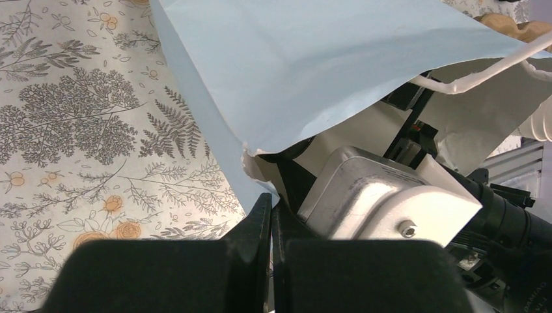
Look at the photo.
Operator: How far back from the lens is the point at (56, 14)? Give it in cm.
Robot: The point at (56, 14) lies at roughly 28.5 centimeters from the camera.
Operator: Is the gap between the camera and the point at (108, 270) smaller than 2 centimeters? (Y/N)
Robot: N.
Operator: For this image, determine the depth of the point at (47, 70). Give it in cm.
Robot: The point at (47, 70) lies at roughly 28.9 centimeters from the camera.
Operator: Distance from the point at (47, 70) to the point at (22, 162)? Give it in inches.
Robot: The actual distance between the point at (22, 162) and the point at (47, 70) is close to 4.0 inches.
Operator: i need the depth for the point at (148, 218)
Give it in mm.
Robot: The point at (148, 218) appears at a camera distance of 351 millimeters.
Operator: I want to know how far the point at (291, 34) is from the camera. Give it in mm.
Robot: From the lens, the point at (291, 34) is about 171 millimeters away.
